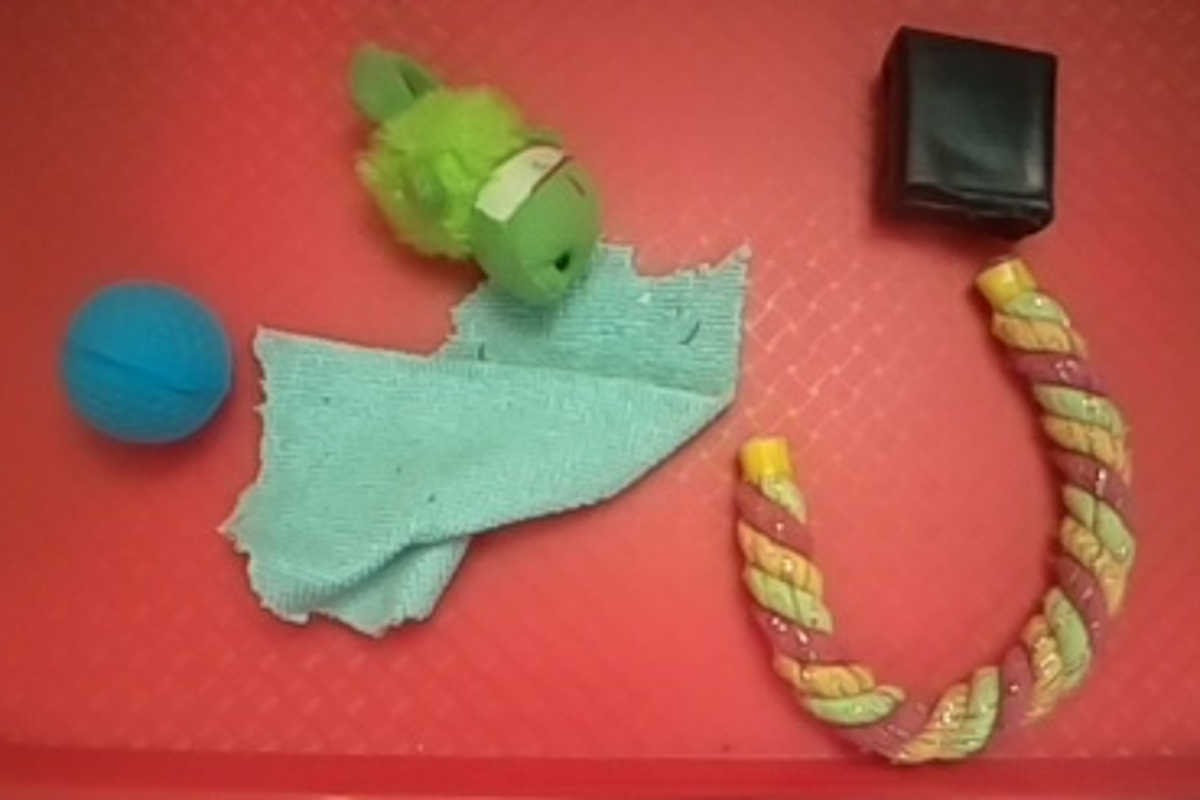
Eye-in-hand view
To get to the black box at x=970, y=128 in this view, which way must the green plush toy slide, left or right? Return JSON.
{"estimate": "right"}
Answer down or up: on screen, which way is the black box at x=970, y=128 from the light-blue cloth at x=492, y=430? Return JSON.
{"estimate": "up"}
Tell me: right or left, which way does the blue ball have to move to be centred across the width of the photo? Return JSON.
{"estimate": "right"}
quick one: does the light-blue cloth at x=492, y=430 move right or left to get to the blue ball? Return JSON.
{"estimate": "left"}
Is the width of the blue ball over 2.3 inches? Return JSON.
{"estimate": false}
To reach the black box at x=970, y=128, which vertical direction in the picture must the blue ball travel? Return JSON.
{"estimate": "up"}
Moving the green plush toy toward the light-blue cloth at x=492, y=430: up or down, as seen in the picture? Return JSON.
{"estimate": "down"}
